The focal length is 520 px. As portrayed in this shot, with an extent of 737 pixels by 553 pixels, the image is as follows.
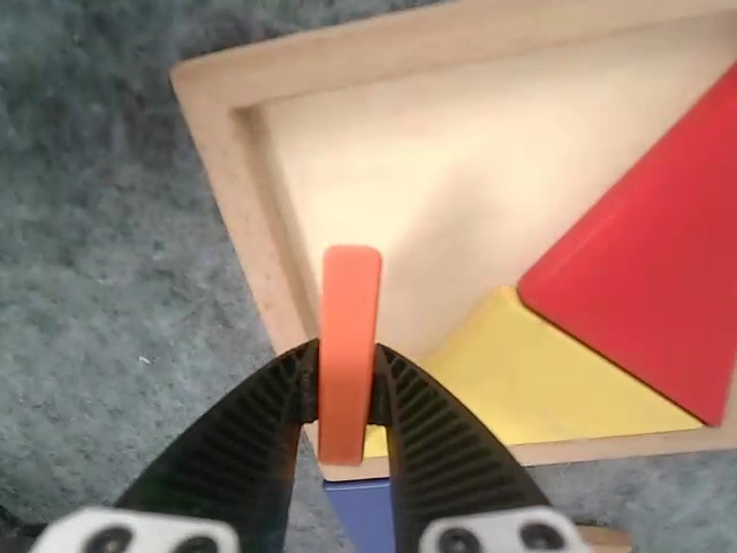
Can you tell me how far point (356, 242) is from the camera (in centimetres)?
12.7

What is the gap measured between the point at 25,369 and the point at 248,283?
8.0cm

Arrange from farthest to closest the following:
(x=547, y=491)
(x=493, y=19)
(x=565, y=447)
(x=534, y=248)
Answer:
(x=547, y=491), (x=565, y=447), (x=534, y=248), (x=493, y=19)

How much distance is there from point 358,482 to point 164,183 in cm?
10.6

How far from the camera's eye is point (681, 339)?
0.126 m

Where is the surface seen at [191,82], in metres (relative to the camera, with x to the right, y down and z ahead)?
(-0.034, -0.038, 0.106)

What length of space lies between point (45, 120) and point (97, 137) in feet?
0.039

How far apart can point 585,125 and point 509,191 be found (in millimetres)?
20

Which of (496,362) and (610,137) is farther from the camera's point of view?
(496,362)

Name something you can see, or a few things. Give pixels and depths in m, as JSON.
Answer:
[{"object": "red triangle", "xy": [645, 278], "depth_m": 0.120}]

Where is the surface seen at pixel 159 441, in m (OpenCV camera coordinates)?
(-0.067, 0.056, 0.173)

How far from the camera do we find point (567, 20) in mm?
99

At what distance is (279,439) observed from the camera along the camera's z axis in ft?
0.308

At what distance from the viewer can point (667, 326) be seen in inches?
4.93

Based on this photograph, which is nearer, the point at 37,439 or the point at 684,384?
the point at 684,384

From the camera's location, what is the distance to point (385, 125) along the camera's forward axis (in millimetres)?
111

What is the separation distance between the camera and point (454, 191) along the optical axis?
0.390ft

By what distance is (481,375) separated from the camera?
0.138 m
